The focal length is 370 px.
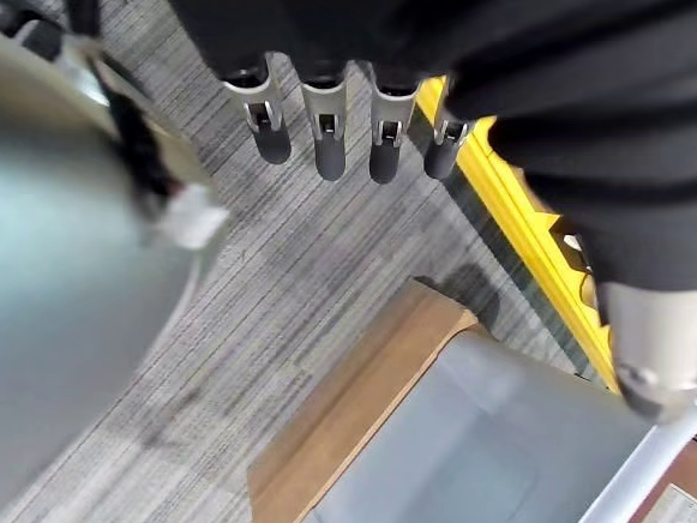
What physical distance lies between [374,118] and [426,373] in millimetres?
517

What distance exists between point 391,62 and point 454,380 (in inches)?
21.14

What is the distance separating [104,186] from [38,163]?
0.043ft

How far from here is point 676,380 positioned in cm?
9.7

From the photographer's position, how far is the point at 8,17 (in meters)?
0.43

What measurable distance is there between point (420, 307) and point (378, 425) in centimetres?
21.6

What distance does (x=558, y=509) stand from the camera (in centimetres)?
35.0

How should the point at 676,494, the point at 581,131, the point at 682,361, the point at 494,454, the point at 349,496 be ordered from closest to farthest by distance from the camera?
the point at 581,131 < the point at 682,361 < the point at 676,494 < the point at 494,454 < the point at 349,496

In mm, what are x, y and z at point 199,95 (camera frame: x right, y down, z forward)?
(-216, -241, 559)

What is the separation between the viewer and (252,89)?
10.8 cm

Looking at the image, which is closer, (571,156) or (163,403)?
(571,156)

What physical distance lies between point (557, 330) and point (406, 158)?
67.7cm

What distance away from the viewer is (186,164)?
10.2cm

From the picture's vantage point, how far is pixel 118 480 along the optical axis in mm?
633

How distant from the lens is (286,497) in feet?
2.00

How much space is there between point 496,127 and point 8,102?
0.09 metres

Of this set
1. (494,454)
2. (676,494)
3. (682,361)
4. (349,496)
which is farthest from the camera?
(349,496)

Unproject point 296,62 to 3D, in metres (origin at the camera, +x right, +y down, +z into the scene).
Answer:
(-0.011, -0.042, 0.081)

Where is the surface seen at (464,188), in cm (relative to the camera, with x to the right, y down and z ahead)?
(24.4, -15.3, 78.2)

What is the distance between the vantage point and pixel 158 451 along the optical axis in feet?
2.14

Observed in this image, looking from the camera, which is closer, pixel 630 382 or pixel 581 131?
pixel 581 131

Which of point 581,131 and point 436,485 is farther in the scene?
point 436,485

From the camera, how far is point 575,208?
0.07m
